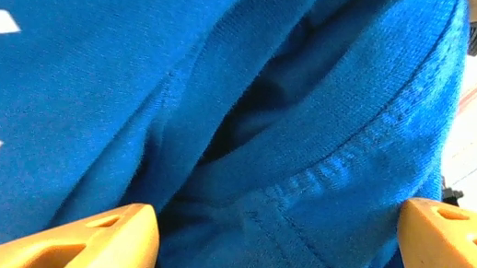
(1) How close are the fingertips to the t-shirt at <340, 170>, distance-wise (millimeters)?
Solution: 24
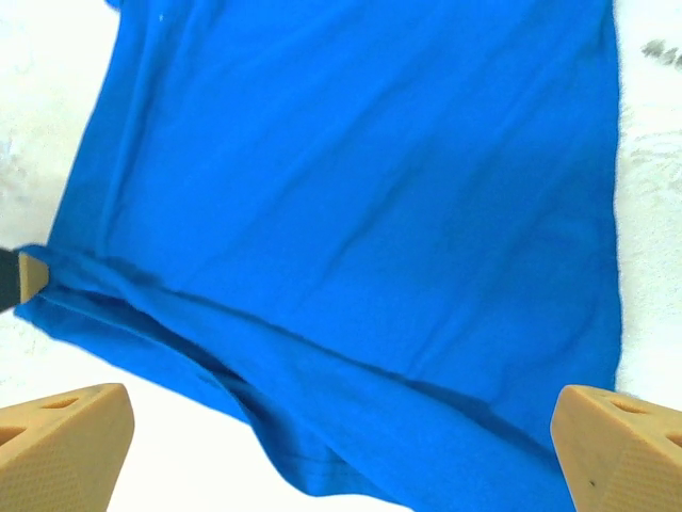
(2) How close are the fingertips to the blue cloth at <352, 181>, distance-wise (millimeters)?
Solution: 210
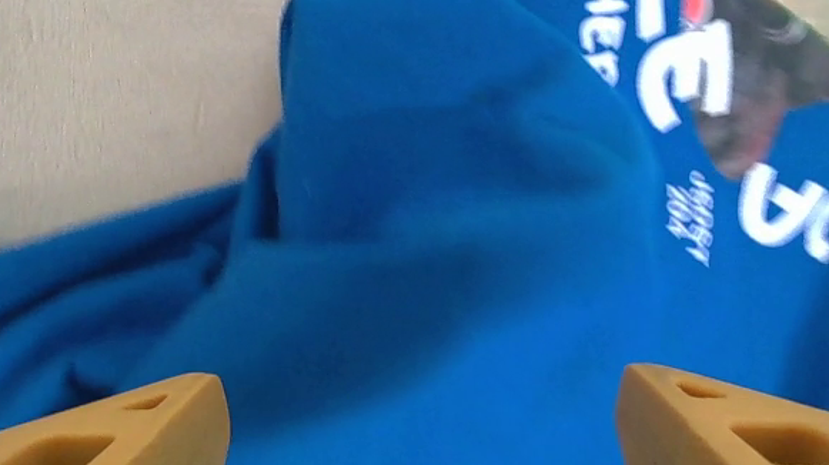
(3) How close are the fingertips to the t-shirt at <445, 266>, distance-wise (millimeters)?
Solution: 40
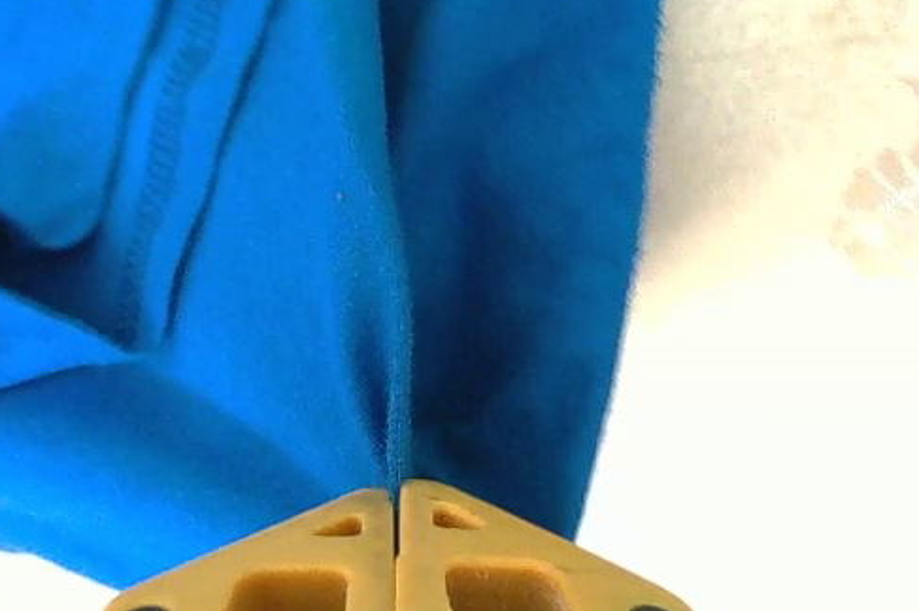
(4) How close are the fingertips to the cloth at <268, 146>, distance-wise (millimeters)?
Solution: 90
